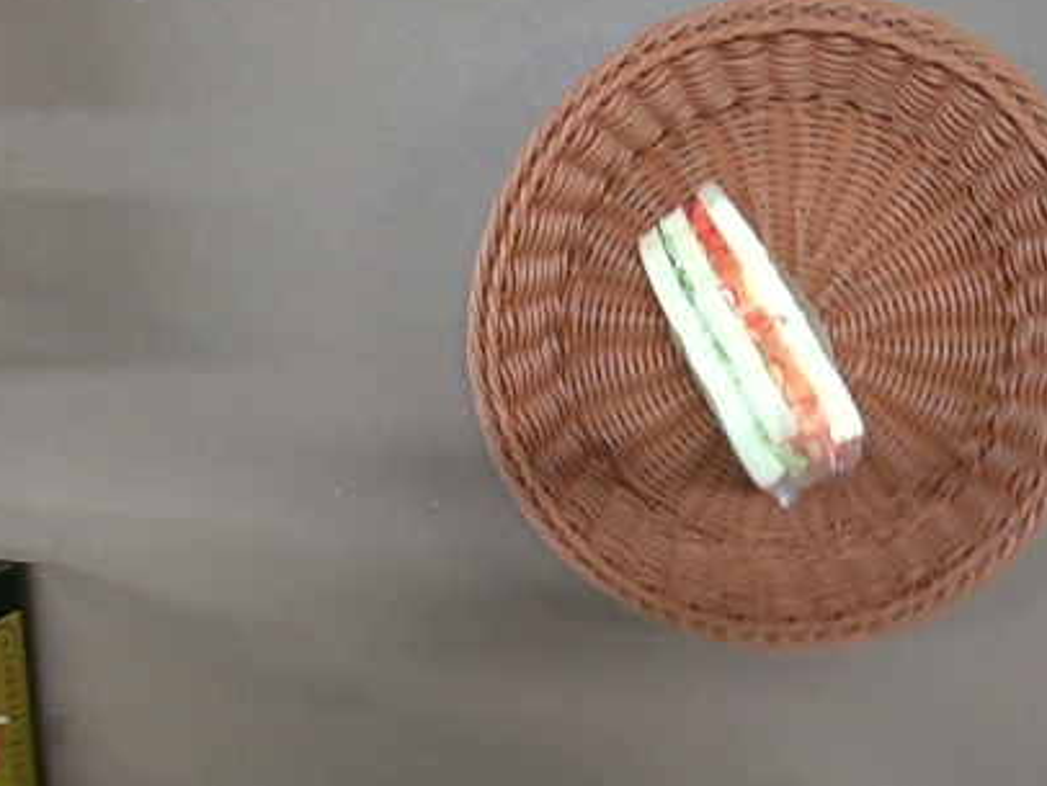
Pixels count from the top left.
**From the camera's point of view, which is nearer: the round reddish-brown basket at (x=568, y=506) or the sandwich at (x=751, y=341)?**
the sandwich

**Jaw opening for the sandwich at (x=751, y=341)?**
approximately 0.054 m

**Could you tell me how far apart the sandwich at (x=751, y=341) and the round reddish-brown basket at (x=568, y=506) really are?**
approximately 0.126 m

